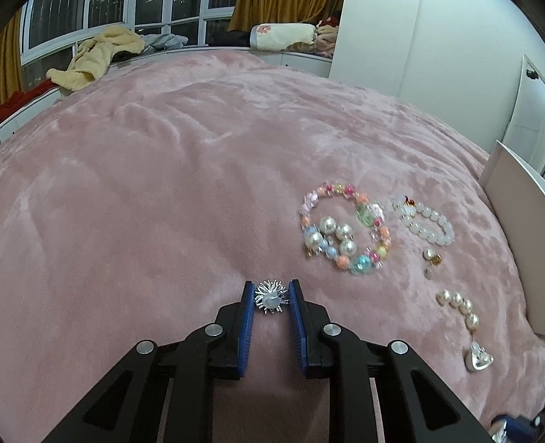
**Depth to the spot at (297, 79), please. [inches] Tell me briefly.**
About 18.9 inches.

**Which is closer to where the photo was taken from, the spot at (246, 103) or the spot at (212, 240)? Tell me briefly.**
It looks like the spot at (212, 240) is nearer.

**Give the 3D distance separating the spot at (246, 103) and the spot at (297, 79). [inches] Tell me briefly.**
About 11.7 inches apart.

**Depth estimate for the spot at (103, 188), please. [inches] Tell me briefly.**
The depth is 5.2 inches.

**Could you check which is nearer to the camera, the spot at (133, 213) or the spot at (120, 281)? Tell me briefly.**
The spot at (120, 281) is nearer.

